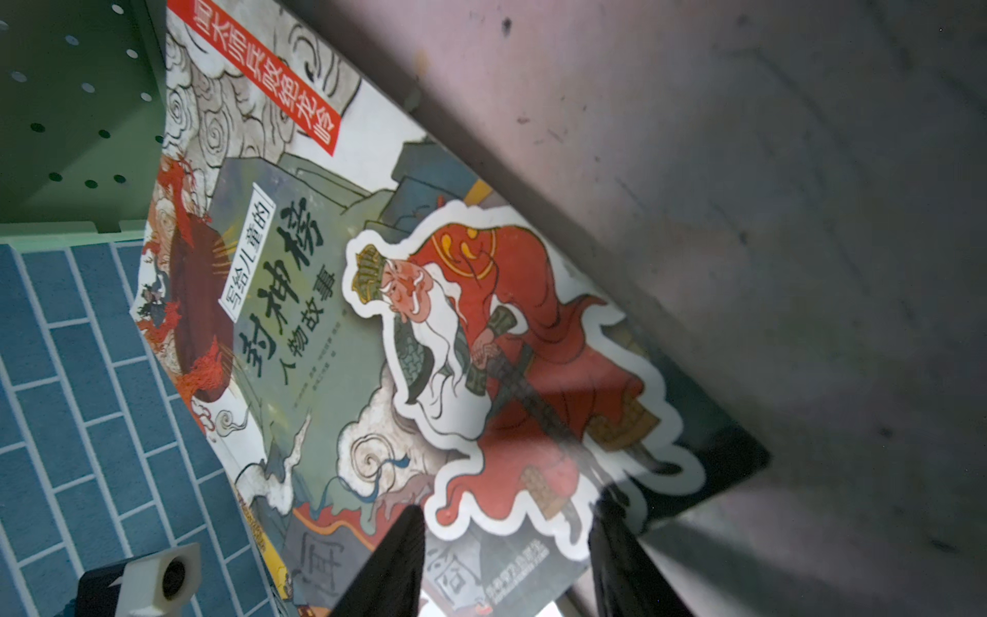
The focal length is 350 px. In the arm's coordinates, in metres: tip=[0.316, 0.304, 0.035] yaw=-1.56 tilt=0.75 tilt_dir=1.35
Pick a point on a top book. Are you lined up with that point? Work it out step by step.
Top book: pixel (374, 320)
Spot straight below the gripper: (509, 508)
Error right in the image ≈ -0.053 m
Error up in the image ≈ 0.043 m
Image right, in the arm's axes = (cos(yaw), sin(yaw)) = (cos(-1.56), sin(-1.56)) = (0.011, -1.000)
Image up, in the arm's axes = (-sin(yaw), cos(yaw)) = (1.000, 0.011)
Move = error right × image right + error up × image up = -0.053 × (0.011, -1.000) + 0.043 × (1.000, 0.011) = (0.042, 0.053) m
New position = tip + move = (0.316, 0.304) + (0.042, 0.053) = (0.358, 0.357) m
Distance to move = √(0.042² + 0.053²) = 0.068 m
Lined up (within 0.02 m)? 0.068 ≥ 0.02, so no
